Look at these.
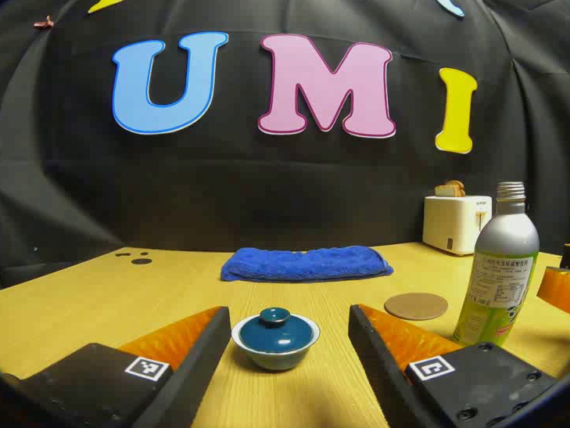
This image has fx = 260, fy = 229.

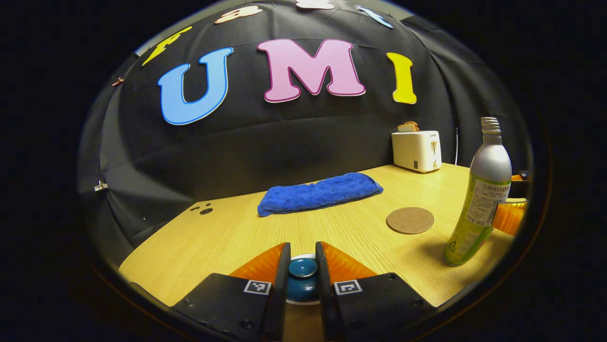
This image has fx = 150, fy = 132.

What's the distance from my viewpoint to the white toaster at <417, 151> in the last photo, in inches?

16.8

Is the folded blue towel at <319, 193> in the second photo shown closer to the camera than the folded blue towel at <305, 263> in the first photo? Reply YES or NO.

YES

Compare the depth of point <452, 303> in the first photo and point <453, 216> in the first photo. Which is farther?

point <453, 216> in the first photo

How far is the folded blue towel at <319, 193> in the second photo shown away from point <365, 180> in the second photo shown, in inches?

5.9

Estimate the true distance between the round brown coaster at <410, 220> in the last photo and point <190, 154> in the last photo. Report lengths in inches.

26.9

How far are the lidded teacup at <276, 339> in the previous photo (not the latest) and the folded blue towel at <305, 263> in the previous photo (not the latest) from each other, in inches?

13.0

